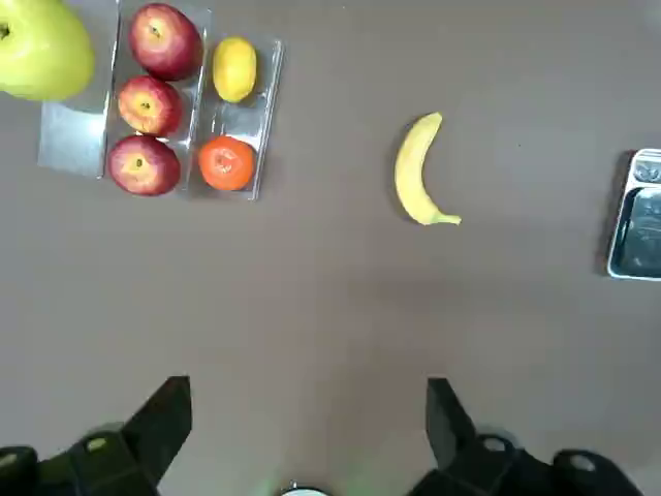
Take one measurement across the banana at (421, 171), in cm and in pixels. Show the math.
Physical size ≈ 15.2 cm
Edge pixels: (413, 124), (431, 223)
Apparent size = √((431 - 413)² + (223 - 124)²) = 101 px
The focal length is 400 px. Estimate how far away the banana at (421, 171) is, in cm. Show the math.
Depth = focal length × physical size / apparent size = 400 × 15.2 / 101 = 60.2 cm
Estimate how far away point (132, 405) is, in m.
0.695
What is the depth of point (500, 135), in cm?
61.8
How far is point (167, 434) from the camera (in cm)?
12.1
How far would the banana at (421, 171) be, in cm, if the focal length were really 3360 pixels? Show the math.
Depth = focal length × physical size / apparent size = 3360 × 15.2 / 101 = 505.7 cm
